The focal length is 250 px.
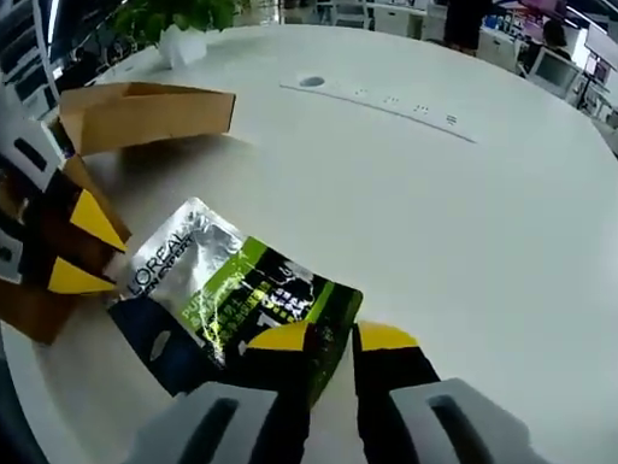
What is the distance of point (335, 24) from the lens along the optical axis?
234.0 cm

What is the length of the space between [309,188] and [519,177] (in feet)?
0.742

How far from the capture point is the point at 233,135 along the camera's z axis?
259 millimetres

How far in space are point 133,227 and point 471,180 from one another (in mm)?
314

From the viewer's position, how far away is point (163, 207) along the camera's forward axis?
0.659ft

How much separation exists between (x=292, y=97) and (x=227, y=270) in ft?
0.845

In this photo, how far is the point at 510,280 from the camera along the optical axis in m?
0.138

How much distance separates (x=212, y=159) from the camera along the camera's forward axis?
0.770 ft

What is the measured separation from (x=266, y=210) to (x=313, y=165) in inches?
2.42

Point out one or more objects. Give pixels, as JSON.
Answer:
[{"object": "potted plant", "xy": [181, 6]}]

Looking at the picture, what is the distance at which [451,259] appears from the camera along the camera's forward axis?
15.5 cm

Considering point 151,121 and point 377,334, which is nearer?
point 377,334

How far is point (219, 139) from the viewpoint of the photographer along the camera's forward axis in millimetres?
257

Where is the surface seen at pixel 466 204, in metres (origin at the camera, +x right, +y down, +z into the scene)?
(0.131, -0.021, 0.182)

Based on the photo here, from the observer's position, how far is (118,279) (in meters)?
0.156

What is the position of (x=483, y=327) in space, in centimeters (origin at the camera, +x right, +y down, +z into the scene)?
(10.7, 6.3, 12.3)

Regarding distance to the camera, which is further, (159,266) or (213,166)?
(213,166)

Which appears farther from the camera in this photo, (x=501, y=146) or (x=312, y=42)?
(x=312, y=42)
